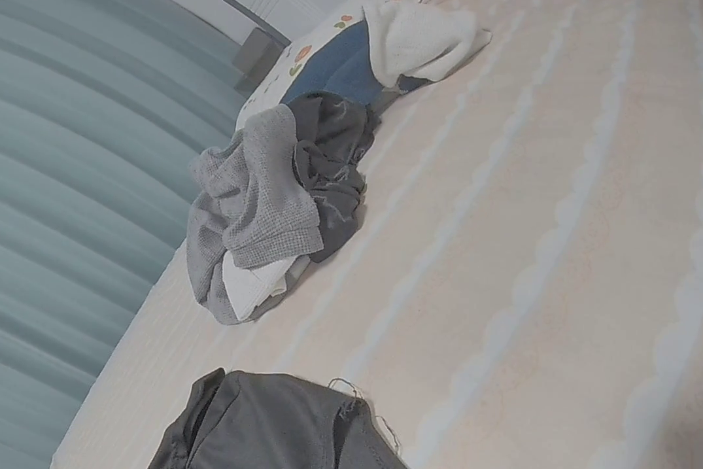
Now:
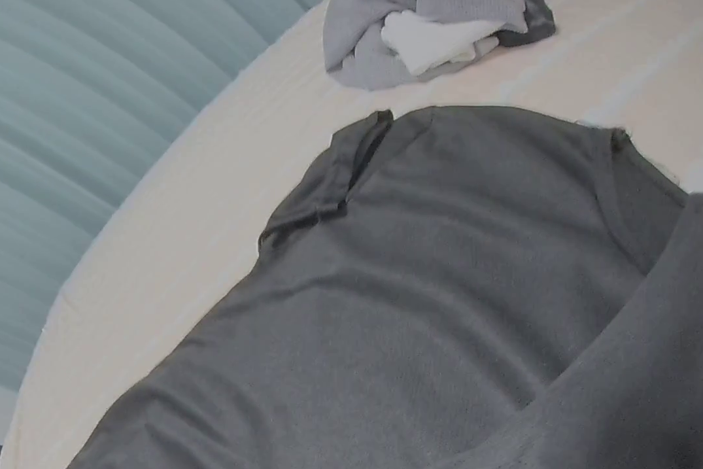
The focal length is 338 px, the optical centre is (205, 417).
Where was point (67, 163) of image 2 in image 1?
[48, 341]
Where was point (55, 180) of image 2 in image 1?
[40, 356]
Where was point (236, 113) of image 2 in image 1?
[162, 313]
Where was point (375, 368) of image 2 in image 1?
out of view
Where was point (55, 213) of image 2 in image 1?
[44, 384]
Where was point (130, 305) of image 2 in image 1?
out of view
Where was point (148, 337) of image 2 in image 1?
out of view
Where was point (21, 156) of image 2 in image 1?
[8, 337]
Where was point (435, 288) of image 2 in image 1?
out of view
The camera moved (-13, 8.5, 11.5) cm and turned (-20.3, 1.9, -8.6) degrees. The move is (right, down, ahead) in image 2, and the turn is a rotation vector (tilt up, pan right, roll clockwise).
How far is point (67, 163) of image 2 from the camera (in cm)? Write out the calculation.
Match in image 1: (48, 341)
Lens distortion: too large to triangulate
Estimated depth ≈ 119.9 cm
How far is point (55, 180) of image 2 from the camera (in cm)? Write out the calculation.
Match in image 1: (40, 356)
Lens distortion: too large to triangulate
Estimated depth ≈ 125.1 cm
